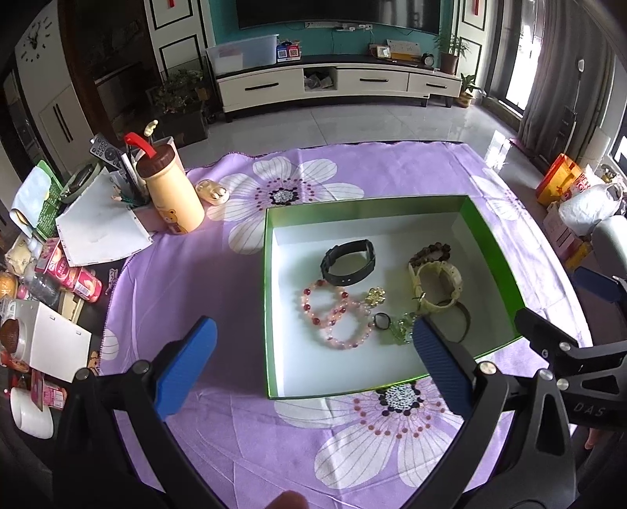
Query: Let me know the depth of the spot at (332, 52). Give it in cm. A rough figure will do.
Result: 151 centimeters
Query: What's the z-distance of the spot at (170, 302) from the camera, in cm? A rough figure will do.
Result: 29 centimeters
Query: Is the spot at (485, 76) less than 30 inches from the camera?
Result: No
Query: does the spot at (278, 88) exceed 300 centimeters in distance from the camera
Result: No
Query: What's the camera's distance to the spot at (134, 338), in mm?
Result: 253 millimeters
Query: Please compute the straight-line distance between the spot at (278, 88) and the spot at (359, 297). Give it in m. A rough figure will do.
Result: 1.70 meters
